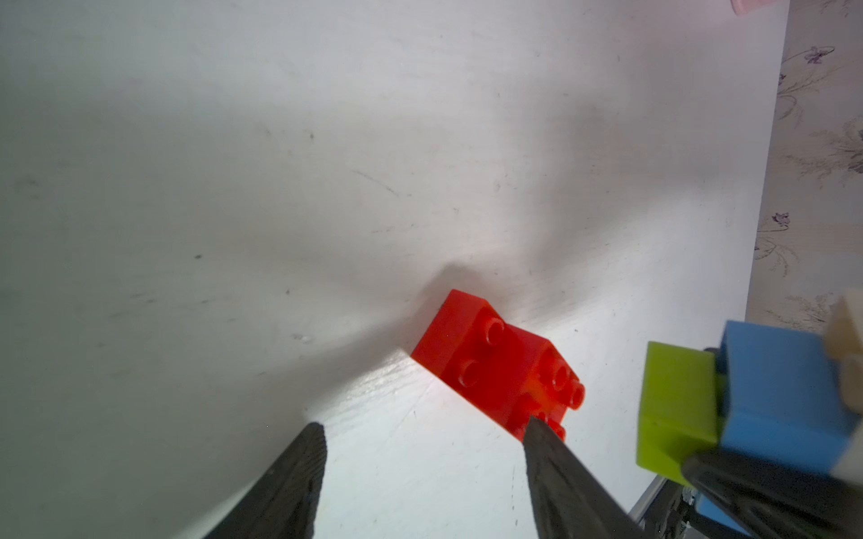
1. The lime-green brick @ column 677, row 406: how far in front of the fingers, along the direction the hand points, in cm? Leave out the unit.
1.1
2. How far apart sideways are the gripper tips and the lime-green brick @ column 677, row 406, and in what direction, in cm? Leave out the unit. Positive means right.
8.8
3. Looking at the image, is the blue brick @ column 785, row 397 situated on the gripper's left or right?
right
